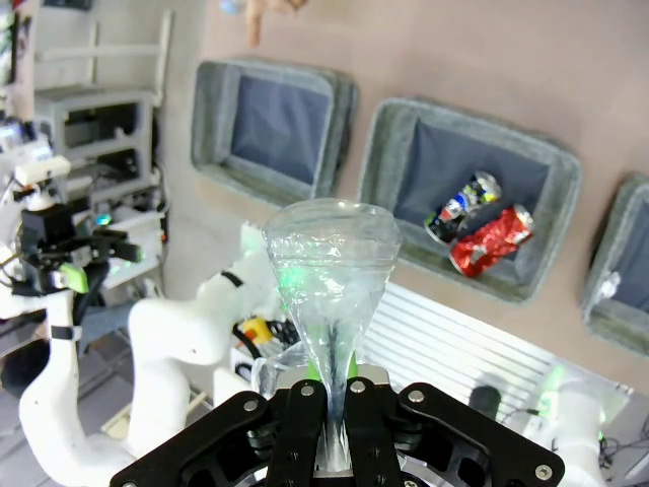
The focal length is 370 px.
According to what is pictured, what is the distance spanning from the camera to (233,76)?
637 mm

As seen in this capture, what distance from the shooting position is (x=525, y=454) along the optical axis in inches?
2.78

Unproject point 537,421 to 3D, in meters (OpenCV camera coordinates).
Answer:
(0.487, 0.383, 0.672)

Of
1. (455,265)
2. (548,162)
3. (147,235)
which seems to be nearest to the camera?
(548,162)

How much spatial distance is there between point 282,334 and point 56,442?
0.663 metres

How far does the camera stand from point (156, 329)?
2.125 ft

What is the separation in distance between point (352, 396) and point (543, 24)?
529mm

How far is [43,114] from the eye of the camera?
1.474 meters

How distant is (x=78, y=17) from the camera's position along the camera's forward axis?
2281 mm

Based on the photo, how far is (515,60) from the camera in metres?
0.413

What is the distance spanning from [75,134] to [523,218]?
7.195 ft

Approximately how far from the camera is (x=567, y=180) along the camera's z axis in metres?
0.407

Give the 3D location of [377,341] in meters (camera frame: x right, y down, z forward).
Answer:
(0.136, 0.219, 0.881)

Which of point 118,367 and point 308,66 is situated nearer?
point 308,66

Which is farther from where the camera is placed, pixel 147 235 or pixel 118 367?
pixel 118 367

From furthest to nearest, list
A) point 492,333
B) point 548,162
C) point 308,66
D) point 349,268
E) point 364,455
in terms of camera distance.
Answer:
point 492,333 > point 308,66 > point 548,162 > point 349,268 > point 364,455

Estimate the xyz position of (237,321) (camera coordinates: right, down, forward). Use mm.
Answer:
(-181, 149, 773)

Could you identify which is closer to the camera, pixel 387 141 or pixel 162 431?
pixel 387 141

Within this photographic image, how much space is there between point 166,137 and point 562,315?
7.549 feet

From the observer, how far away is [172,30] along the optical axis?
1.821m

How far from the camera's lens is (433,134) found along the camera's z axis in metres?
0.507

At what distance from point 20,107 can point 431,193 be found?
6.587 ft

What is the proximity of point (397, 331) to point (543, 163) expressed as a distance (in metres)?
0.526
